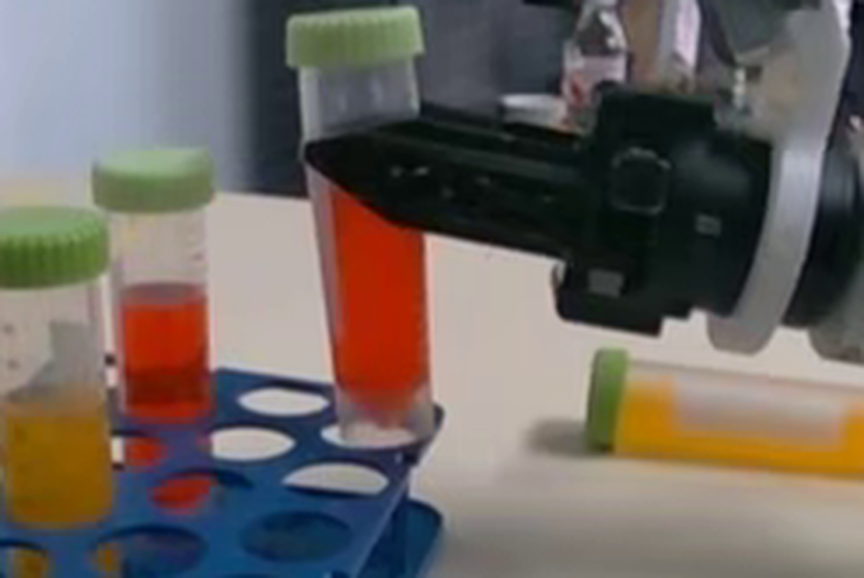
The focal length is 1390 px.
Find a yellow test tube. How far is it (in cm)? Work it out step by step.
Location: (652, 411)
Edges: (749, 468), (763, 381)
Span in the image = √((763 − 749)² + (468 − 381)²) = 88 px
Physical span ≈ 3.0 cm
Depth = focal length × physical span ÷ span in the image = 1390 × 3.0 ÷ 88 = 47.4 cm
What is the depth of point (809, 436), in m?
0.468
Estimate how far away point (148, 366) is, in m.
0.395
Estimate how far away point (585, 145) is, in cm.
34.4
